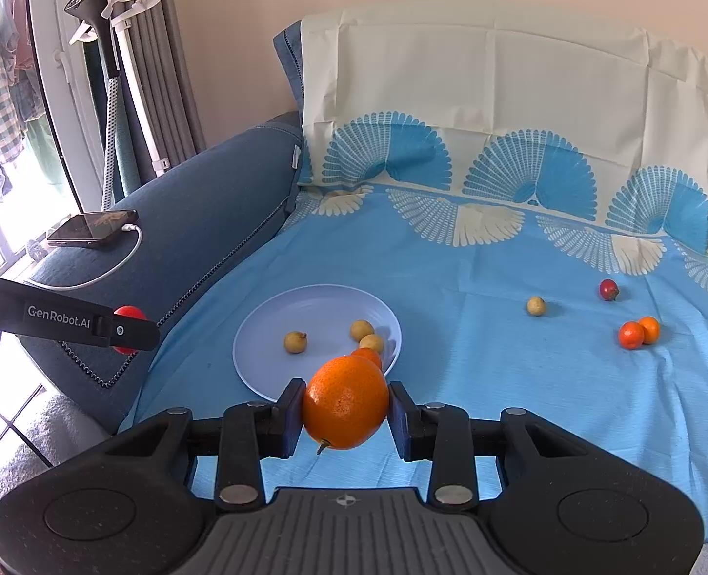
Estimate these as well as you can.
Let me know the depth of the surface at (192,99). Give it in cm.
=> 94.7 cm
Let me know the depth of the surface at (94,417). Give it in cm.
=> 31.2 cm
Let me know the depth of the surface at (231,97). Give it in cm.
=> 92.8 cm
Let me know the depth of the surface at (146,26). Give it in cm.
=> 67.7 cm
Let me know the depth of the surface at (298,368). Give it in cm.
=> 39.8 cm
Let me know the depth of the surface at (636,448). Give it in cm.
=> 26.1 cm
